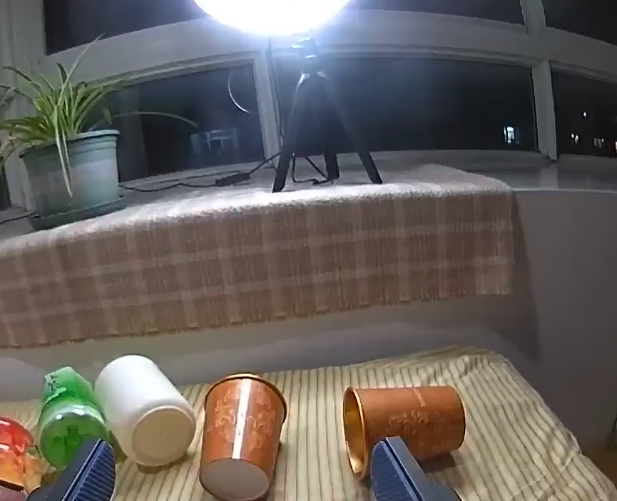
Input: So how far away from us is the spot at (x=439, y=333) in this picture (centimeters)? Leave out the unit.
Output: 51.1
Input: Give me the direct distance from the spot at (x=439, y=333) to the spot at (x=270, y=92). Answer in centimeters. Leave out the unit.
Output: 84.9
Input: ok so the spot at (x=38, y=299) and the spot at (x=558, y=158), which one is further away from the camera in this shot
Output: spot at (x=558, y=158)
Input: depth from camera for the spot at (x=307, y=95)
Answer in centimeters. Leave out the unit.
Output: 51.4
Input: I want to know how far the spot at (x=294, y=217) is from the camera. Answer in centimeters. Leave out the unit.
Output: 45.6
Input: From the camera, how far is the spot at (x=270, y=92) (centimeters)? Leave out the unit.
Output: 113.0
